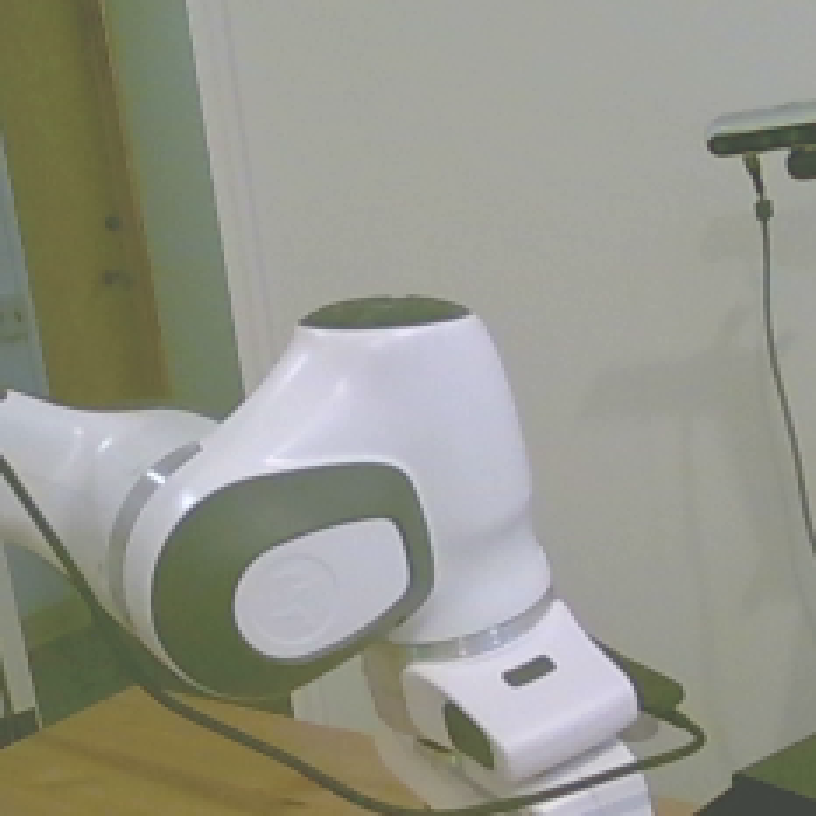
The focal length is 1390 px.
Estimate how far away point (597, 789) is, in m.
0.534
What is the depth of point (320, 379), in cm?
51.7
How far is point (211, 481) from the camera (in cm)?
50.1
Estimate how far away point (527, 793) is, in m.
0.533
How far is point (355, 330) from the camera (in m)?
0.519
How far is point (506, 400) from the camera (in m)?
0.543
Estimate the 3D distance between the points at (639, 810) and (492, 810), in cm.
7.7
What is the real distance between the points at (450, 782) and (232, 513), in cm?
20.5
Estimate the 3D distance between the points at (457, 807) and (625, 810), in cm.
11.4
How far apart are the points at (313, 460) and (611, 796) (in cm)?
17.4
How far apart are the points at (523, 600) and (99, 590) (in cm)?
17.1
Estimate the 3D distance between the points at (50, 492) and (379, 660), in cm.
15.4
